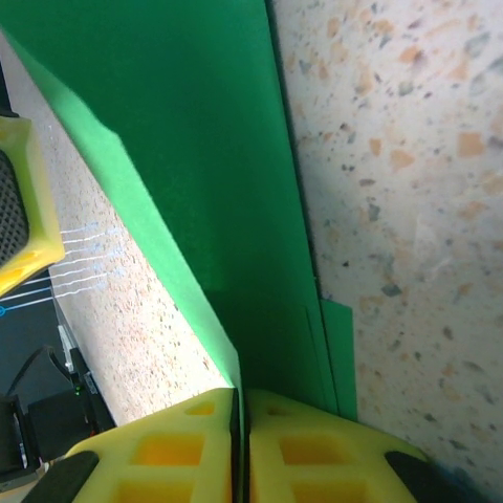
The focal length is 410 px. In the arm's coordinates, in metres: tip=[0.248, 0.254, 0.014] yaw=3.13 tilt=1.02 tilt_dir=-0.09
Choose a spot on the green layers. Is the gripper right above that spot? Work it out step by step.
Green layers: at (212, 157)
Where the gripper would land: (276, 391)
Offset right in the picture ≈ -0.005 m
Offset up in the picture ≈ 0.056 m
Picture right, in the arm's axes = (cos(yaw), sin(yaw)) = (cos(3.13), sin(3.13)) = (-1.000, 0.012)
Picture up, in the arm's axes = (-sin(yaw), cos(yaw)) = (-0.012, -1.000)
Move = offset right × picture right + offset up × picture up = -0.005 × (-1.000, 0.012) + 0.056 × (-0.012, -1.000) = (0.004, -0.056) m
Target = tip + move = (0.248, 0.254) + (0.004, -0.056) = (0.252, 0.198) m
Length of the move = √(0.004² + (-0.056)²) = 0.056 m
Lined up (within 0.02 m)? 0.056 ≥ 0.02, so no
